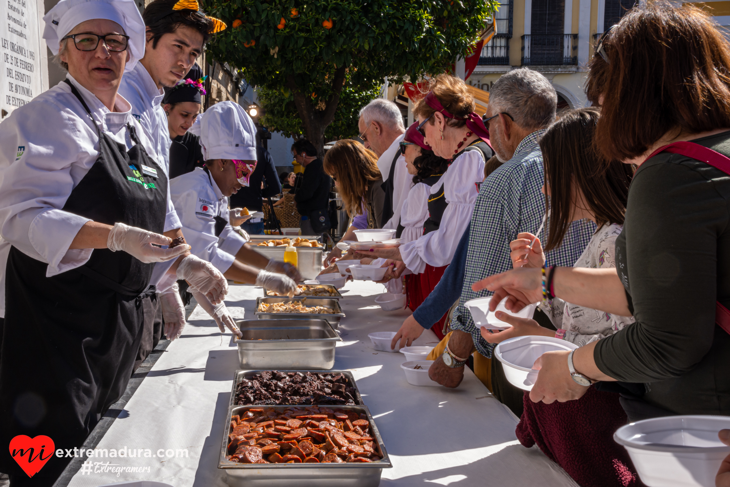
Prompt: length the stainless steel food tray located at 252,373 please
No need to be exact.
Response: 1 ft

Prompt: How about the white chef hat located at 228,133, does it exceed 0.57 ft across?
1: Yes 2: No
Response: 1

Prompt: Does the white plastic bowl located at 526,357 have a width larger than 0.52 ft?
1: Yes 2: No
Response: 2

